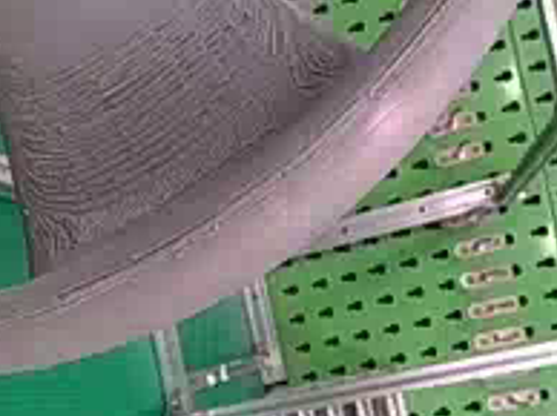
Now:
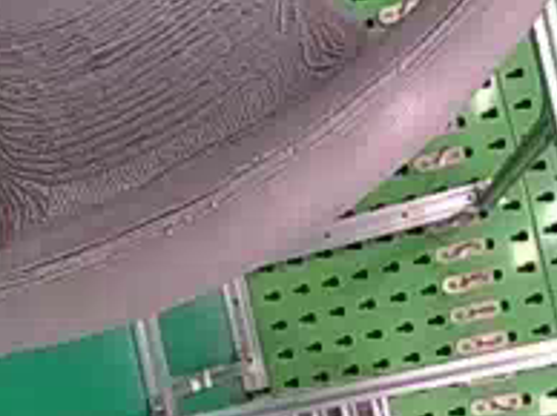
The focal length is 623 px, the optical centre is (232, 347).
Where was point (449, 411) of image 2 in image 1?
[465, 406]
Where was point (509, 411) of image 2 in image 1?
[526, 407]
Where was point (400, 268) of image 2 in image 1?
[418, 262]
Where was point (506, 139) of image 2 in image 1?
[527, 132]
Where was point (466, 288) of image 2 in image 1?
[484, 283]
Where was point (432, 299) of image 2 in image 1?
[450, 294]
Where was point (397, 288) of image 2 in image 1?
[415, 283]
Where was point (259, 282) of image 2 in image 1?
[278, 277]
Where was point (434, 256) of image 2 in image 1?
[453, 251]
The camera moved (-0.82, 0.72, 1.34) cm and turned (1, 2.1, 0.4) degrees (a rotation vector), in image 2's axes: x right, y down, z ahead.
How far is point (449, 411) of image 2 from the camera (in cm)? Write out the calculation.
Match in image 1: (465, 406)
Lens distortion: small
Corrected for the turn = (465, 406) rotated by (-1, -2.1, -0.4) degrees = (440, 415)
Parallax in x = 440 - 449 = -9 px, too small to triangulate
Depth ~ 99.0 cm
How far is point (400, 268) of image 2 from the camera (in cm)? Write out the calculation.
Match in image 1: (418, 262)
Lens distortion: small
Corrected for the turn = (418, 262) rotated by (-1, -2.1, -0.4) degrees = (392, 273)
Parallax in x = 392 - 400 = -8 px, too small to triangulate
Depth ~ 100.6 cm
